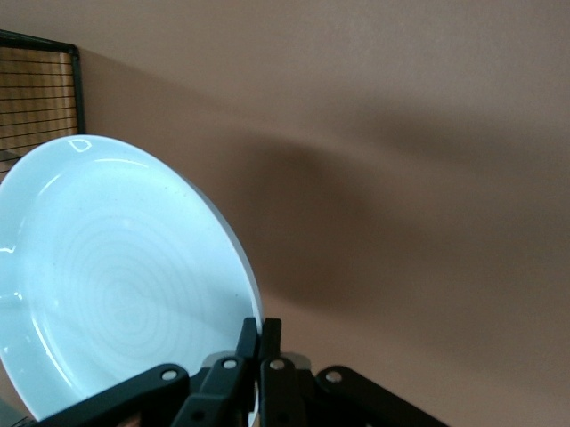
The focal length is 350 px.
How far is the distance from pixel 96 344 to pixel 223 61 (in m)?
0.289

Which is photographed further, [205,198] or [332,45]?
[332,45]

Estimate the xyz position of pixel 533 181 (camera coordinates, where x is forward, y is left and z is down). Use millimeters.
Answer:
(308, -222, -31)

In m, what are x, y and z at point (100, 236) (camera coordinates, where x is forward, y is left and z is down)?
(0.197, 0.108, 0.012)

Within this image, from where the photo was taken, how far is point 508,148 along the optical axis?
305 millimetres

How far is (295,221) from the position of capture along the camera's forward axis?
0.402 metres

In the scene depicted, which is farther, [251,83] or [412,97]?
[251,83]

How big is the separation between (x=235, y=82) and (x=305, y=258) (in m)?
0.215

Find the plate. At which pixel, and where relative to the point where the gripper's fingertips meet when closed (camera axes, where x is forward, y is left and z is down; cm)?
(116,267), offset (3.6, 8.9, -2.9)

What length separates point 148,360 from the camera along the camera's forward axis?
206 mm

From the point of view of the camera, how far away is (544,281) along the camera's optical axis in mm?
336

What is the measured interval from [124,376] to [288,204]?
239mm

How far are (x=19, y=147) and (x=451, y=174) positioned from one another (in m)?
0.469

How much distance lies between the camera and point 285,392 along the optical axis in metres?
0.099

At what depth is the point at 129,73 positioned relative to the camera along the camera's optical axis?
403 millimetres

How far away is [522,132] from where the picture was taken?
297 millimetres

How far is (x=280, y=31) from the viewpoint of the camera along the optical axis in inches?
13.08

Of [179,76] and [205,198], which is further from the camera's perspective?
[179,76]
